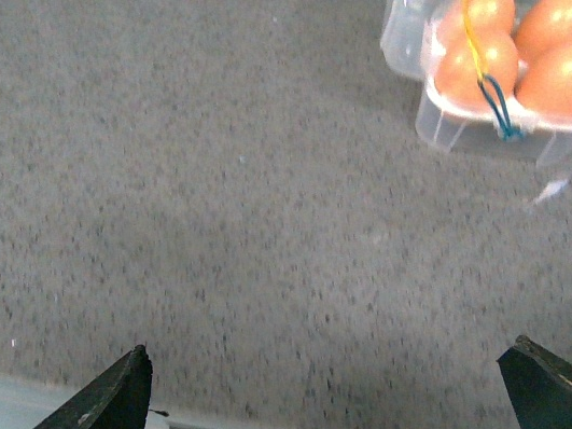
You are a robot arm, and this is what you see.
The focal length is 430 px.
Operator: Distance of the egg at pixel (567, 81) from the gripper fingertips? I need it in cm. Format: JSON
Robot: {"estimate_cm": 21}
